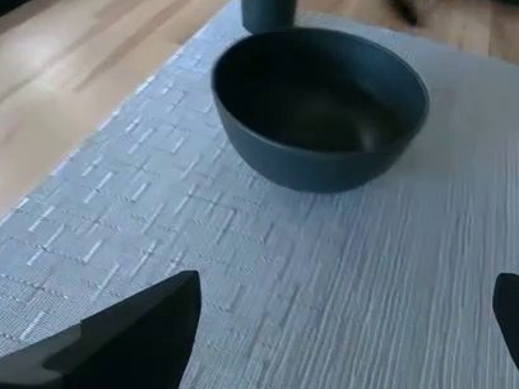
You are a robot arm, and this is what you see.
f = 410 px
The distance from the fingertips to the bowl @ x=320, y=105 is 0.275 m.
